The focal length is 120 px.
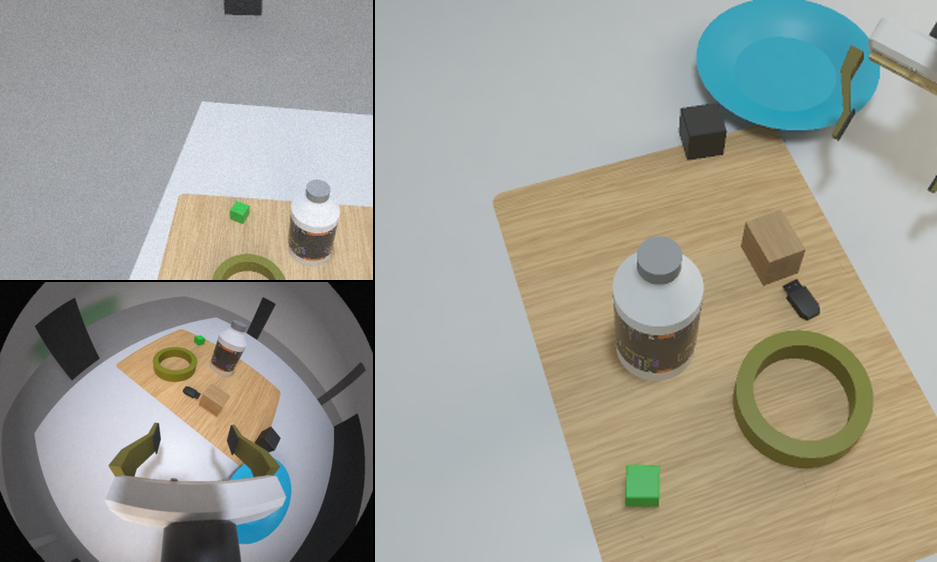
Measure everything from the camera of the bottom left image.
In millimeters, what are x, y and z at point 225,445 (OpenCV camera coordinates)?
(71, 42, 216)

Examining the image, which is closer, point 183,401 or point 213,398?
point 213,398

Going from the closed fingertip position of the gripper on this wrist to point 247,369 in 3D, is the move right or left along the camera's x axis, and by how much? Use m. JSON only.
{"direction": "right", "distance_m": 0.168}

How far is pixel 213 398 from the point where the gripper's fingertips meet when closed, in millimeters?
91

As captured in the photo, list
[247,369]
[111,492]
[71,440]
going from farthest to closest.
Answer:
[247,369], [71,440], [111,492]

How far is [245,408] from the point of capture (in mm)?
251

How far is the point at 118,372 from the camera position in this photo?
0.257 metres

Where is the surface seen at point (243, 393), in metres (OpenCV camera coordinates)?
(0.135, -0.067, 0.267)

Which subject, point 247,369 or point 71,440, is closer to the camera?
point 71,440

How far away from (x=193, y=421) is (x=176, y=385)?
0.088 m

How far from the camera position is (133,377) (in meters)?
0.253

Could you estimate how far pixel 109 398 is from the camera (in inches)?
8.99

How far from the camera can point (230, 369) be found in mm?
262

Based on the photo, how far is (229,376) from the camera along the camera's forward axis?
283mm

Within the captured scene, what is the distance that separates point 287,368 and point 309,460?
0.371 meters

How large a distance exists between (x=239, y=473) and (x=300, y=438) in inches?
9.63

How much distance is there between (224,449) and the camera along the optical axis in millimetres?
213

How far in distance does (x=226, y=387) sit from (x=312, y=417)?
0.375 m

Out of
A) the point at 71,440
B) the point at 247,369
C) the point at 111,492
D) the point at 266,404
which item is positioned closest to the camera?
the point at 111,492

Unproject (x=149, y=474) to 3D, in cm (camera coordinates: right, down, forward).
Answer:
(-6.1, 8.6, 18.5)

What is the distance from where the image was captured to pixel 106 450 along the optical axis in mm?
189

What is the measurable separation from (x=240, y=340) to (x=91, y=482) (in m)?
0.391

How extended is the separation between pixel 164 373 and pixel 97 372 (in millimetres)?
202

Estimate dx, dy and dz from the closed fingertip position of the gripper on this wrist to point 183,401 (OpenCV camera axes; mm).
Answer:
(-16, -52, 99)

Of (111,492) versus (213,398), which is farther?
(213,398)

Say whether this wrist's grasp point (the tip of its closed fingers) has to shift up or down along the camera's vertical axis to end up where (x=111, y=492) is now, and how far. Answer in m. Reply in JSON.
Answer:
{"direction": "down", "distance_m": 0.030}

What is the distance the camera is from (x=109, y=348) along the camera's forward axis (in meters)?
1.623
